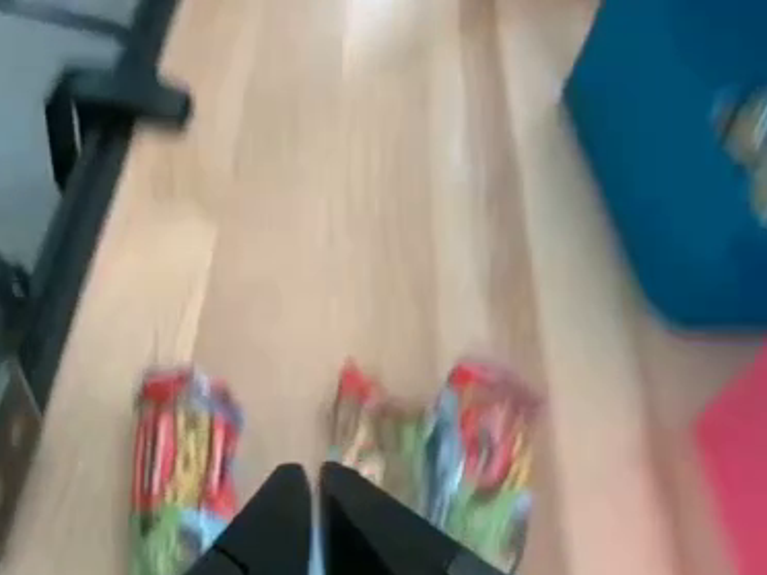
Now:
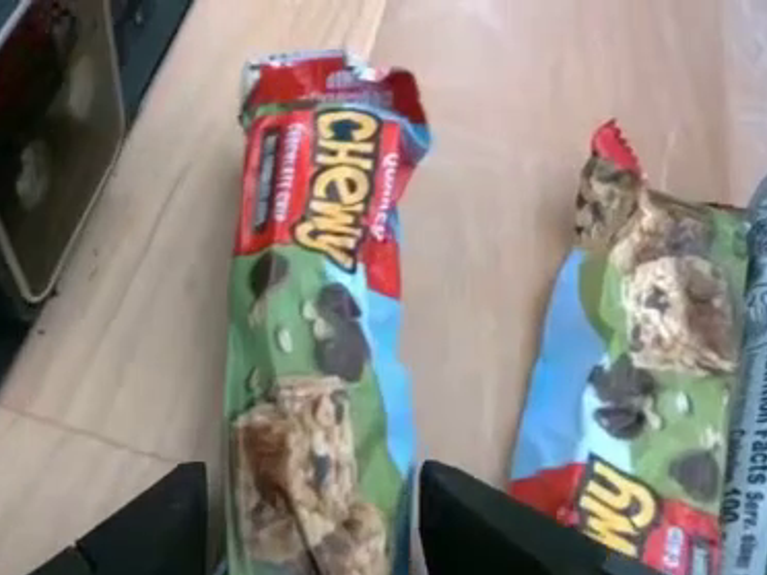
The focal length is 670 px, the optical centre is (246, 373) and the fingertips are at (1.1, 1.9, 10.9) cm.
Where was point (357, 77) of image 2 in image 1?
[199, 387]
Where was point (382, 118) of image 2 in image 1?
[214, 413]
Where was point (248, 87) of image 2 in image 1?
[137, 393]
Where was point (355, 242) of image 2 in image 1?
[200, 493]
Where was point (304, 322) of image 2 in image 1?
[171, 549]
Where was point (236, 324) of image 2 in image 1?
[135, 554]
